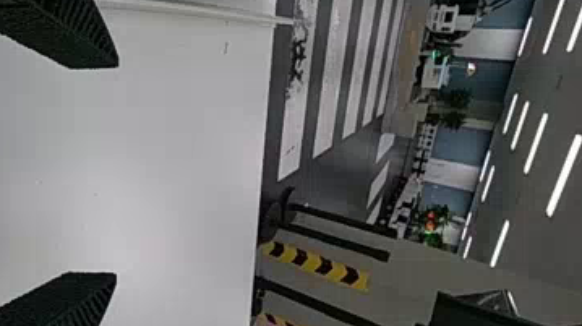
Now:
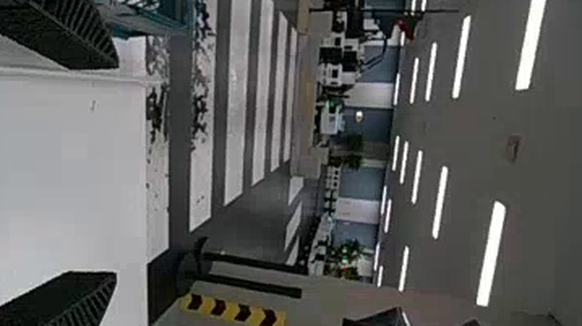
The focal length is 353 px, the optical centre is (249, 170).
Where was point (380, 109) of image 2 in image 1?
[498, 61]
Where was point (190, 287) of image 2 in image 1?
[273, 235]
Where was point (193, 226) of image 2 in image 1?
[281, 176]
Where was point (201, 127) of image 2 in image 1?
[298, 75]
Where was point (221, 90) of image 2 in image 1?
[321, 34]
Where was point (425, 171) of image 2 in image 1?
[547, 137]
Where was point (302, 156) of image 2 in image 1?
[397, 111]
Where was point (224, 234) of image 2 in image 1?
[309, 186]
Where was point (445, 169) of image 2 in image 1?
[578, 137]
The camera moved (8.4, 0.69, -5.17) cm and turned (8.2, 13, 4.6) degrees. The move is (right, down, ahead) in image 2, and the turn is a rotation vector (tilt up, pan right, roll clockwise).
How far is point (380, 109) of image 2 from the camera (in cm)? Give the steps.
In image 1: (498, 61)
Lens distortion: small
With the camera's turn undone = (498, 61) rotated by (-8.2, -13, -4.6) degrees = (381, 110)
Disparity in x = 381 − 380 = 1 px, too small to triangulate
Depth by eye ≈ 1435.5 cm
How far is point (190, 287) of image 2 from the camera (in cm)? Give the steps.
In image 1: (273, 235)
Lens distortion: small
With the camera's turn undone = (273, 235) rotated by (-8.2, -13, -4.6) degrees = (199, 291)
Disparity in x = 199 − 190 = 9 px, too small to triangulate
Depth by eye ≈ 271.6 cm
